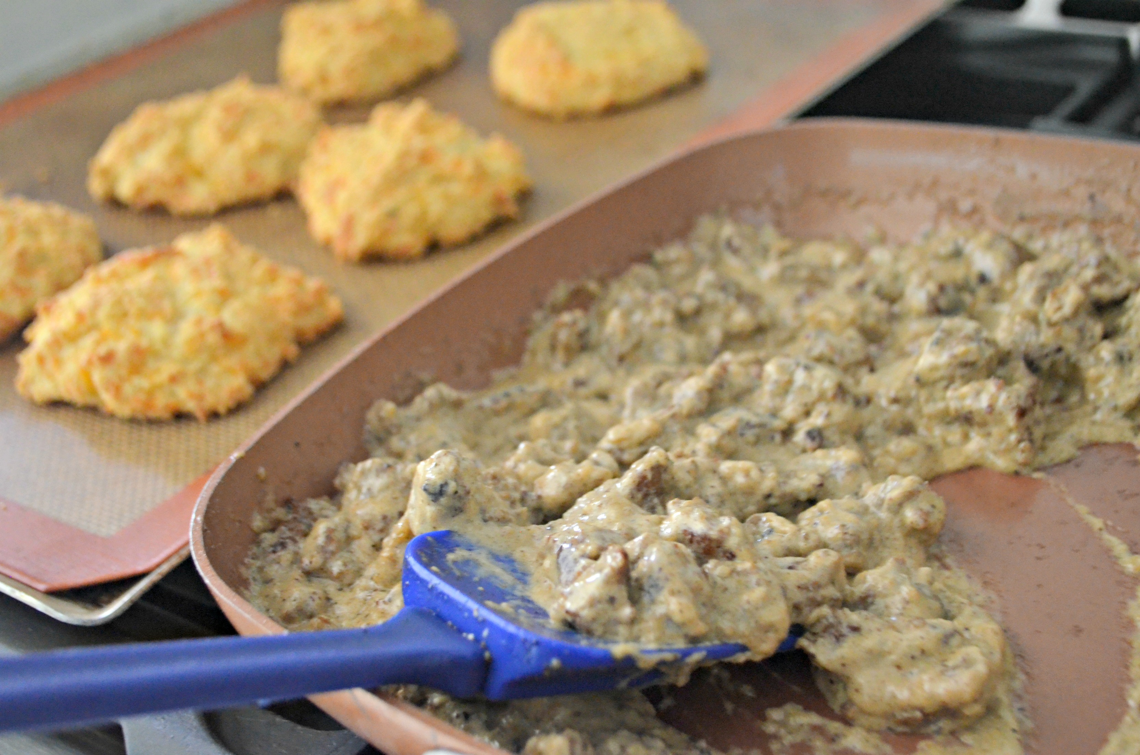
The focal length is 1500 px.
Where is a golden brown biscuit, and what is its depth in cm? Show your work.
Pixel: (173, 330)
Edges: (21, 364), (333, 296)
Size in pixels = sqrt((333 - 21)^2 + (364 - 296)^2) = 319 px
Real size ≈ 8.2 cm
Distance from the camera = focal length * real size / size in pixels = 1500 * 8.2 / 319 = 38.6 cm
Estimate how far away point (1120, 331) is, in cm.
34.7
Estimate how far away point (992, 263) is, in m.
0.369
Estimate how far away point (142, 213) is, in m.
0.471
